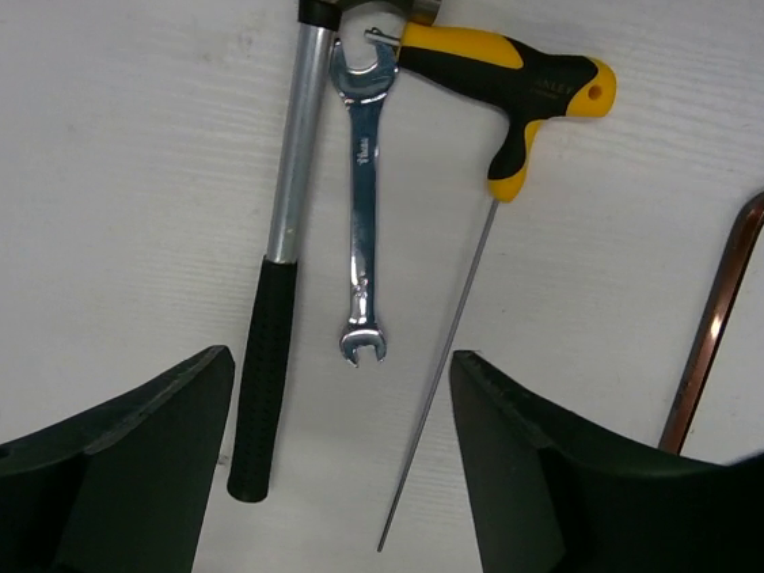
Sweeping a sheet leftward across the whole view, which ends up covered last: the yellow-black T-handle driver at (516, 87) or the black-handled hammer at (269, 359)?
the black-handled hammer
If the picture were reflected across its vertical centre line, is the silver wrench at (364, 223) then to the left or right of the yellow-black T-handle driver at (516, 87)?
right
If you cropped rows off the bottom of the photo one at a time, which of the black-handled hammer at (269, 359) or the yellow-black T-handle driver at (516, 87) would disappear first?
the black-handled hammer
